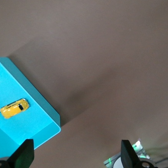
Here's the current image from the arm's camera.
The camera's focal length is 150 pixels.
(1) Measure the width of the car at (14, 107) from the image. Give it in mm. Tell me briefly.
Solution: In reality, the car at (14, 107) is 45 millimetres wide.
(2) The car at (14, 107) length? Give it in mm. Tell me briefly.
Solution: Along its longest axis, the car at (14, 107) measures 107 millimetres.
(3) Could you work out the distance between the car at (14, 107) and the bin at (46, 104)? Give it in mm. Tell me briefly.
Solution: The estimated distance from the bin at (46, 104) to the car at (14, 107) is 117 millimetres.
